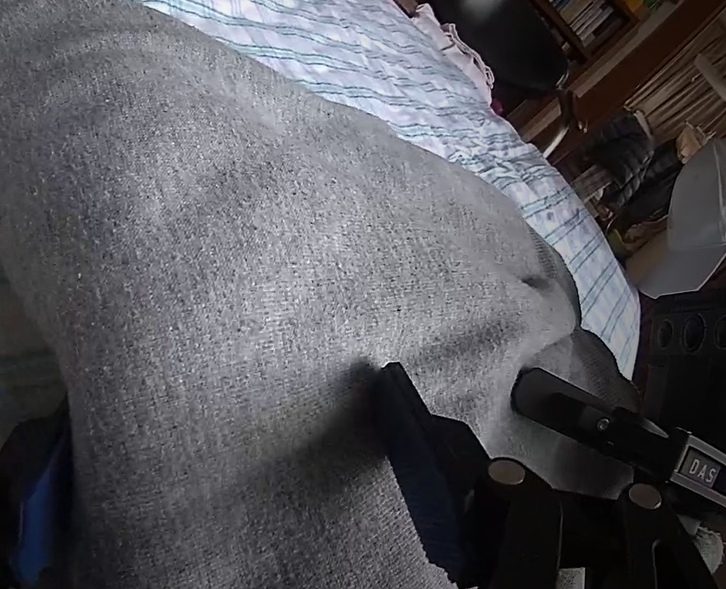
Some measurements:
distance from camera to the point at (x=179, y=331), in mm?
approx. 90 millimeters
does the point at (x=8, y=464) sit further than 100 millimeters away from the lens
no
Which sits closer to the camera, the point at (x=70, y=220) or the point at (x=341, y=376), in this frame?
the point at (x=70, y=220)
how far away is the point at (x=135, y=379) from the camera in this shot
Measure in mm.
approx. 83 millimeters
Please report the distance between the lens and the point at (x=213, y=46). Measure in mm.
approx. 143 millimeters
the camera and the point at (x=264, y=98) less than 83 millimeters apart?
no
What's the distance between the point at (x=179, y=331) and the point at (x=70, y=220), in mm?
approx. 34 millimeters
